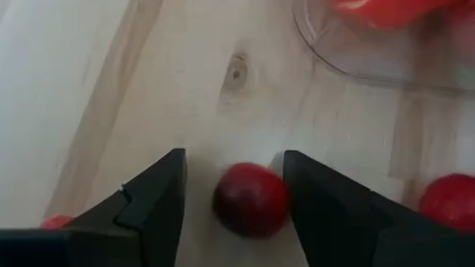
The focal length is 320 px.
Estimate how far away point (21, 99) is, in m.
0.115
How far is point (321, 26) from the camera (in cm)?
12.4
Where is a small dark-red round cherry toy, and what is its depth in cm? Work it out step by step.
Pixel: (250, 200)
Endpoints: (246, 236), (256, 164)
Size in pixels = √((256 − 246)² + (236 − 164)²) = 73 px
Real size ≈ 2.3 cm
Distance from the camera = focal length × real size ÷ size in pixels = 320 × 2.3 ÷ 73 = 10.1 cm
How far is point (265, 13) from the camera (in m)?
0.125
